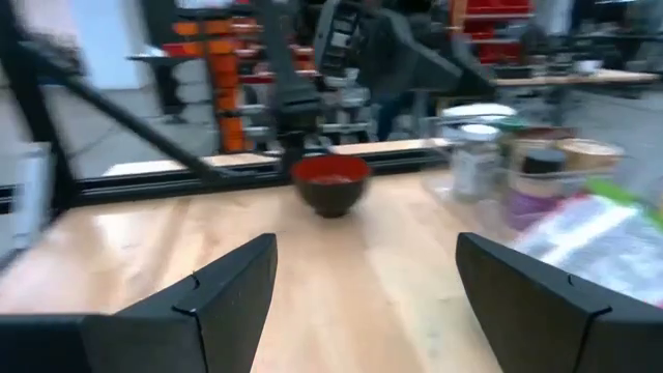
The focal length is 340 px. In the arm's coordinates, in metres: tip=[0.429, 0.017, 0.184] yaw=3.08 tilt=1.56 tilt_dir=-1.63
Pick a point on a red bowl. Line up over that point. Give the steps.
Red bowl: pixel (332, 185)
Spot straight below the gripper: below the picture
Error right in the picture ~ -0.020 m
Error up in the picture ~ 0.310 m
Picture right, in the arm's axes = (cos(yaw), sin(yaw)) = (cos(3.08), sin(3.08)) = (-0.998, 0.062)
Picture up, in the arm's axes = (-sin(yaw), cos(yaw)) = (-0.062, -0.998)
Move = error right * picture right + error up * picture up = -0.020 * (-0.998, 0.062) + 0.310 * (-0.062, -0.998) = (0.001, -0.311) m
Goal = tip + move = (0.429, 0.017) + (0.001, -0.311) = (0.430, -0.294) m
Length of the move = sqrt(0.001**2 + (-0.311)**2) = 0.311 m
Already lined up (within 0.02 m)? 0.311 >= 0.02, so no
